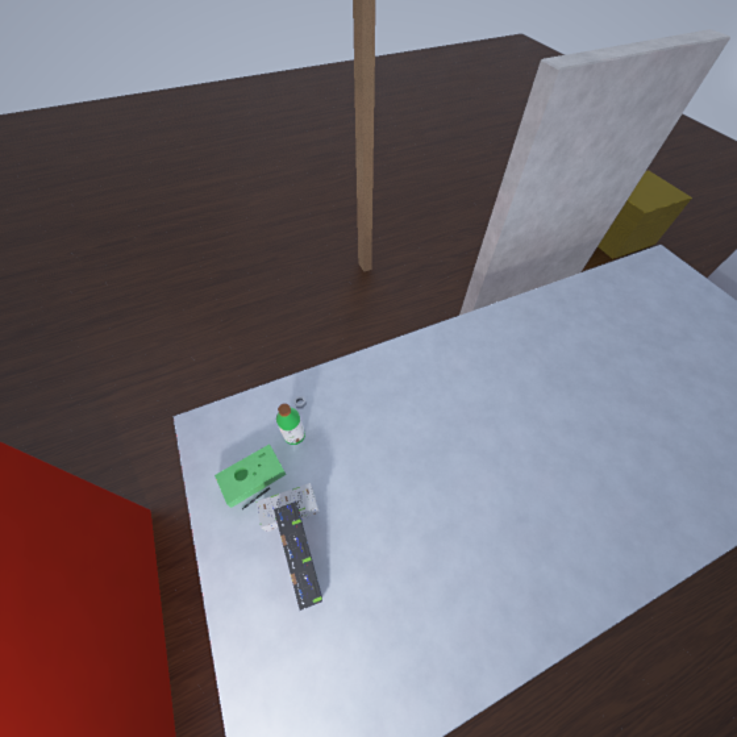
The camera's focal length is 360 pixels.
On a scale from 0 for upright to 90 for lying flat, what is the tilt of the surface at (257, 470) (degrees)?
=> approx. 89 degrees
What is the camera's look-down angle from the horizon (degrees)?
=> approx. 57 degrees
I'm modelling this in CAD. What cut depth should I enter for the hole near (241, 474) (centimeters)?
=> approx. 2.2 centimetres
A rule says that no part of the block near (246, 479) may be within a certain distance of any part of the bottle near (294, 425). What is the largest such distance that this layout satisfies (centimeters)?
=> approx. 4.0 centimetres
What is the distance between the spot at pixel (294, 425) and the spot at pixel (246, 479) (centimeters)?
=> approx. 18.1 centimetres
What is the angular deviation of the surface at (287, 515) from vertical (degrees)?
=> approx. 72 degrees
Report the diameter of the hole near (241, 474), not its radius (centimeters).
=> approx. 3.5 centimetres
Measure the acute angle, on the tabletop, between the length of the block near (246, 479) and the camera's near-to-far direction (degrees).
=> approx. 56 degrees
